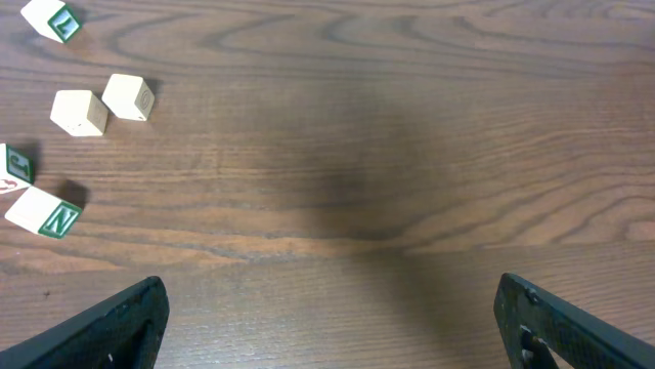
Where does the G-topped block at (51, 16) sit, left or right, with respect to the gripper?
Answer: I'd say left.
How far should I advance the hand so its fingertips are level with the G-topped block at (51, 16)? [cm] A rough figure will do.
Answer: 30 centimetres ahead.
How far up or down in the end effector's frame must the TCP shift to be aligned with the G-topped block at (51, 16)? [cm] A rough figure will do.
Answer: The gripper should go 9 centimetres up.
